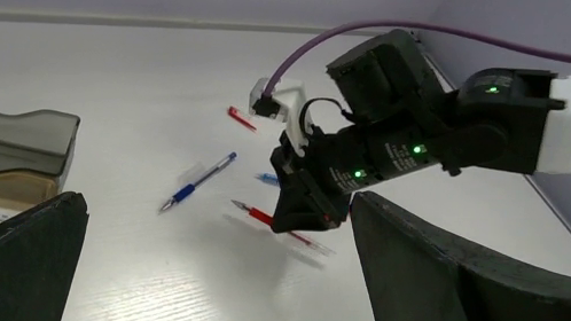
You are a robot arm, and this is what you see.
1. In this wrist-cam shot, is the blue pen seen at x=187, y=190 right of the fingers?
no
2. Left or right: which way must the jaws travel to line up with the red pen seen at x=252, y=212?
right
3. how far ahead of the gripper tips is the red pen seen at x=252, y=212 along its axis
approx. 19.8 centimeters
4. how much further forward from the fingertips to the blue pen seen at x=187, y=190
approx. 21.2 centimeters
